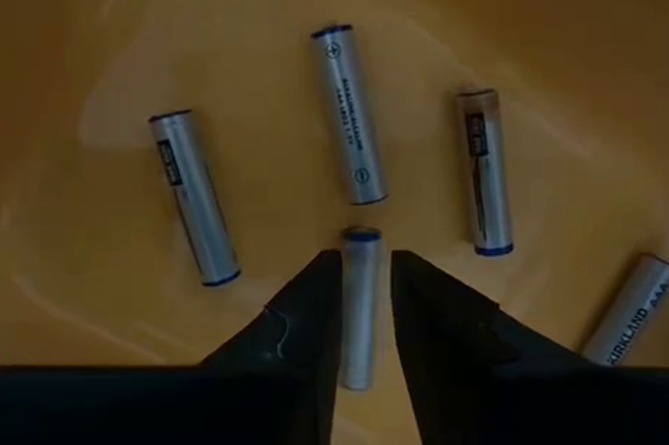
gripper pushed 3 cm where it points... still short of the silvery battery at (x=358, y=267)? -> No
